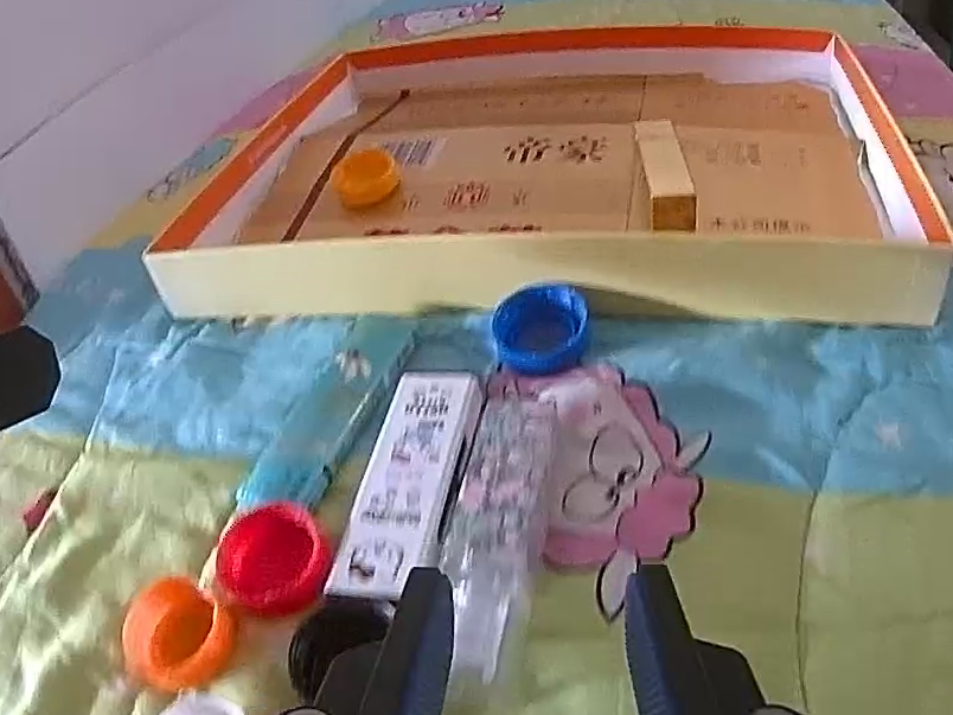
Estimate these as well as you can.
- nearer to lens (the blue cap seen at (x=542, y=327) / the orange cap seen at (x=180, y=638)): The orange cap
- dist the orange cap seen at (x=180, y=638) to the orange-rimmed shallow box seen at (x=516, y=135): 26.7 cm
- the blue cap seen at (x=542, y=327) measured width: 3.1 cm
